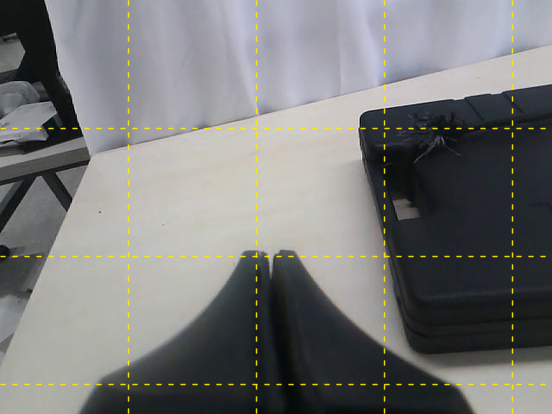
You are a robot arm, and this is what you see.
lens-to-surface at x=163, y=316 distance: 36cm.
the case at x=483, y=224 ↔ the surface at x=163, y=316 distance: 26cm.
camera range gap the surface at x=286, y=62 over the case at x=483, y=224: 32cm.
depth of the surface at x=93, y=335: 36cm.
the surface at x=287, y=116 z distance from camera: 64cm.
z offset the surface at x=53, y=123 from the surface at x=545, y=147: 38cm.
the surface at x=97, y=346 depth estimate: 35cm.
